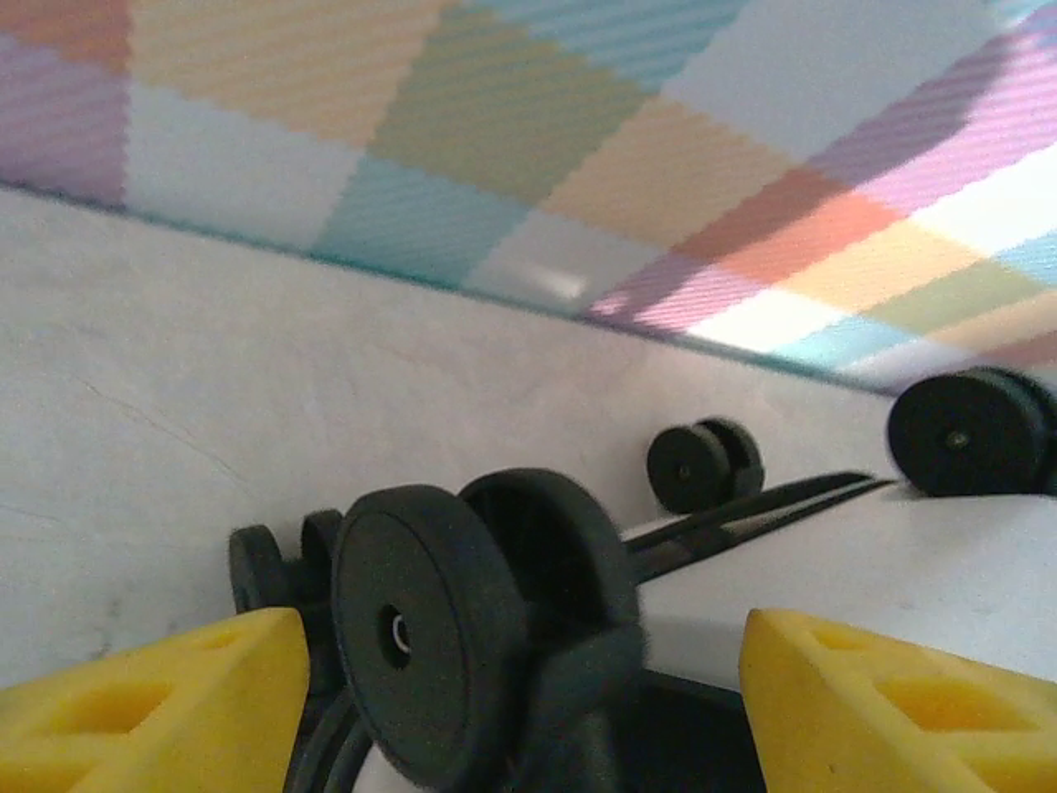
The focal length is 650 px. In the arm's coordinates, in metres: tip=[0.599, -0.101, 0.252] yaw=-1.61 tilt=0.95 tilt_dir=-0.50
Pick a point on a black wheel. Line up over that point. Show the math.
Black wheel: pixel (413, 636)
Going straight down, the gripper lands at: (458, 644)
Error right in the picture: about -0.002 m
Error up in the picture: about 0.002 m
Picture right, in the arm's axes = (cos(yaw), sin(yaw)) = (cos(-1.61), sin(-1.61)) = (-0.039, -0.999)
Picture up, in the arm's axes = (-sin(yaw), cos(yaw)) = (0.999, -0.039)
Move = error right * picture right + error up * picture up = -0.002 * (-0.039, -0.999) + 0.002 * (0.999, -0.039) = (0.002, 0.002) m
New position = tip + move = (0.599, -0.101) + (0.002, 0.002) = (0.601, -0.099) m
Length of the move = sqrt(0.002^2 + 0.002^2) = 0.003 m
Already lined up (within 0.02 m)? 0.003 < 0.02, so yes
